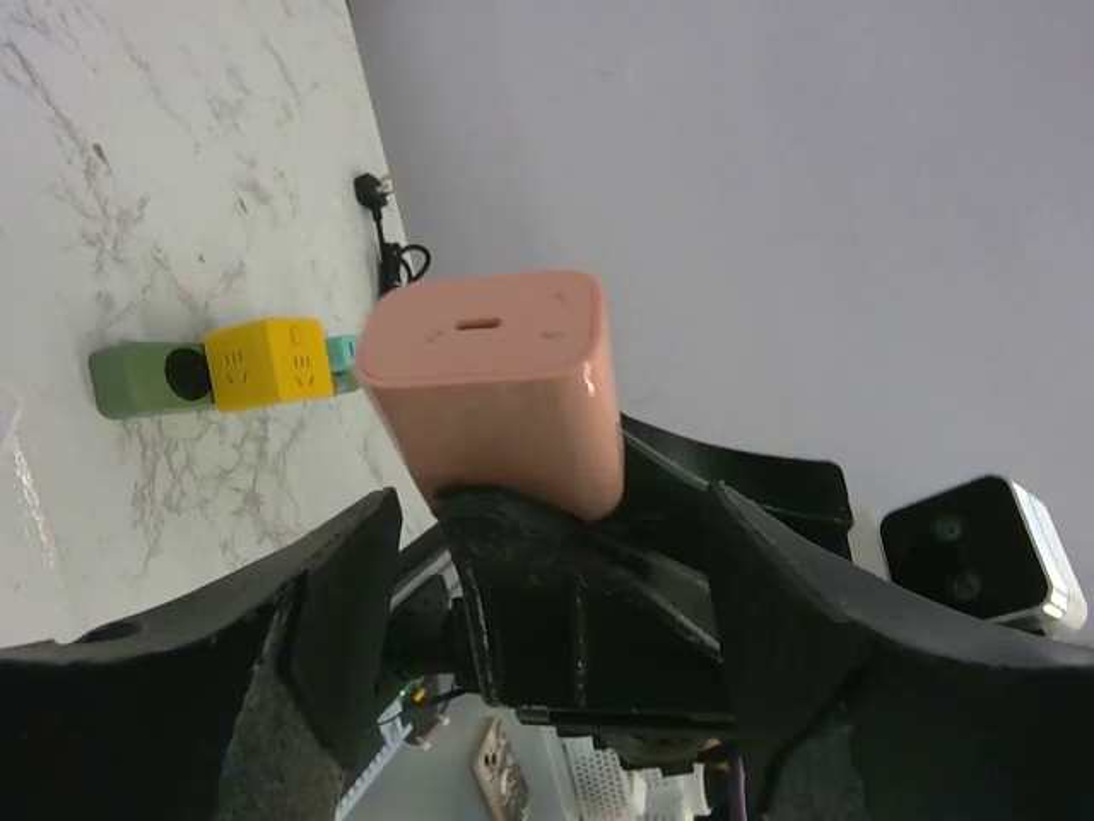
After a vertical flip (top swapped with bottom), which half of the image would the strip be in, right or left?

Left

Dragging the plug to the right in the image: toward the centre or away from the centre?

Toward the centre

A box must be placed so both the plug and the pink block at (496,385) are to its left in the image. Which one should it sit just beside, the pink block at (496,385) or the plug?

The pink block

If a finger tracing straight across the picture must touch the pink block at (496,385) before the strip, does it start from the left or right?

Right

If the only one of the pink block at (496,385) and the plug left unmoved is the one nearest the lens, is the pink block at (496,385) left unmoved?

Yes

